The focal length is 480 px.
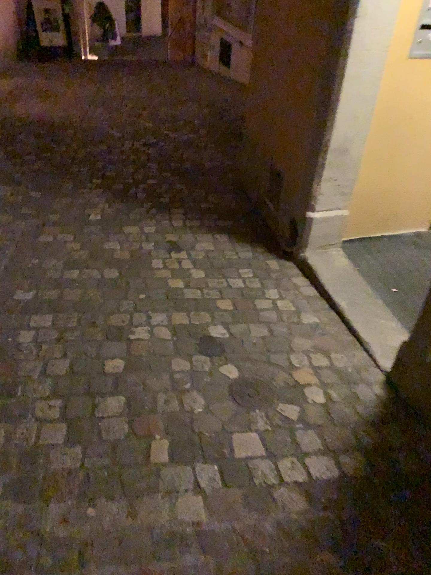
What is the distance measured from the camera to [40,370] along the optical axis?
5.88 ft

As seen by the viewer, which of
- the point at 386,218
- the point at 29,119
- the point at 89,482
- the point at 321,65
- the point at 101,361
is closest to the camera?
the point at 89,482

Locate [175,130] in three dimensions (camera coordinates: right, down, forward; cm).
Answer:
(-40, -154, 489)

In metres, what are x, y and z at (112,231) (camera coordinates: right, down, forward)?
(-0.61, -0.30, 2.86)

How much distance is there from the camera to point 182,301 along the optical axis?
2.27 metres

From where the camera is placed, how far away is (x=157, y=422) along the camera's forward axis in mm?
1615

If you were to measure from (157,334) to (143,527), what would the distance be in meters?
0.87

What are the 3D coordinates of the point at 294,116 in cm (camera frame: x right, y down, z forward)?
(42, -86, 251)

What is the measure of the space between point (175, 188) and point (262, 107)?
33.7 inches

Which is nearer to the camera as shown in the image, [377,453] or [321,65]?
[377,453]

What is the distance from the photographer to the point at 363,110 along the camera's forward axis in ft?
7.23

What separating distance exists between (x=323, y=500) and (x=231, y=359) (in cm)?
68

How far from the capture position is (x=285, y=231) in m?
2.74

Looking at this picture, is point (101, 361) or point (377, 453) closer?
point (377, 453)

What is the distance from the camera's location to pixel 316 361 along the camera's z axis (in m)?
1.95

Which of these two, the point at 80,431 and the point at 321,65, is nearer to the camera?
the point at 80,431

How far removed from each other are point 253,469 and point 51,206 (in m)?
2.32

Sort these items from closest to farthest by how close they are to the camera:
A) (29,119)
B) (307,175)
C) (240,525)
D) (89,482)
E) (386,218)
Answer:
(240,525) → (89,482) → (307,175) → (386,218) → (29,119)

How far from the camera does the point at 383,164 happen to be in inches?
98.0

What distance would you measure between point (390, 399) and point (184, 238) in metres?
1.52

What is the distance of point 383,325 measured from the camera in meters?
2.12

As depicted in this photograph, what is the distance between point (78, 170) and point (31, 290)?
1817 millimetres

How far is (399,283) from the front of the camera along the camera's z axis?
244 centimetres
